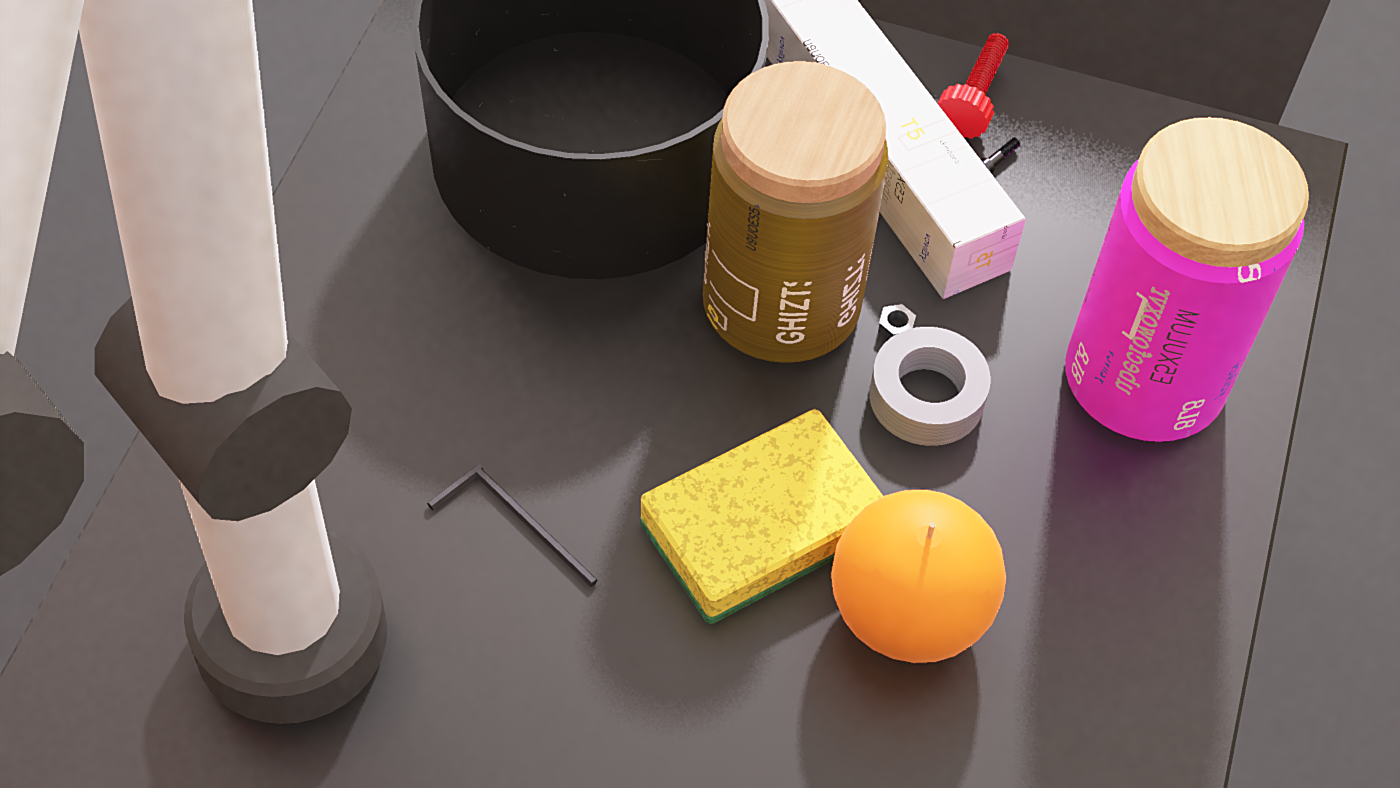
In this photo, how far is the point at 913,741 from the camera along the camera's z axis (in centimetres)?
87.9

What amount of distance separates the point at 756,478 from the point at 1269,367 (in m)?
0.269

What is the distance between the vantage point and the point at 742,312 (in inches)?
37.60

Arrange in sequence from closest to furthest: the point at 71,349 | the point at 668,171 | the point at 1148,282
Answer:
1. the point at 1148,282
2. the point at 668,171
3. the point at 71,349

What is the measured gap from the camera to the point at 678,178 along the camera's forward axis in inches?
37.73

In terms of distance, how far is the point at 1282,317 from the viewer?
1013 millimetres

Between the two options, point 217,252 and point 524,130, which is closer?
point 217,252

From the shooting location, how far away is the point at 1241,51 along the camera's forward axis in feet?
5.002

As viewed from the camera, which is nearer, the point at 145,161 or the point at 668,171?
the point at 145,161

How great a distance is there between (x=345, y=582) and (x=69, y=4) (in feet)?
1.453

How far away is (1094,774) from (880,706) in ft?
0.313

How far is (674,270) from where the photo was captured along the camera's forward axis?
1.013m

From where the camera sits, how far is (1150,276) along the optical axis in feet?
2.862

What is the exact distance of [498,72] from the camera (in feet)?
3.525

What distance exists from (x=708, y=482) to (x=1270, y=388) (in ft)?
0.935

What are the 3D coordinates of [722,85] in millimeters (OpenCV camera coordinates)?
(12, -162, 1073)

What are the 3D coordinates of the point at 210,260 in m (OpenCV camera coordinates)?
(-0.152, -0.042, 0.635)

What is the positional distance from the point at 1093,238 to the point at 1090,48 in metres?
0.575

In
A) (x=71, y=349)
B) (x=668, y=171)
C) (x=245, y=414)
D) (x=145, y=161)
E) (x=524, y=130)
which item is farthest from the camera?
(x=71, y=349)

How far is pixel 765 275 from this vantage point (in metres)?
0.923

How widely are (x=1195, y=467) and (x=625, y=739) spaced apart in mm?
302

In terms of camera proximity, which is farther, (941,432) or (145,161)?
(941,432)

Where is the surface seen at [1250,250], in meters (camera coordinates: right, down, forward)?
(0.228, -0.059, 0.845)
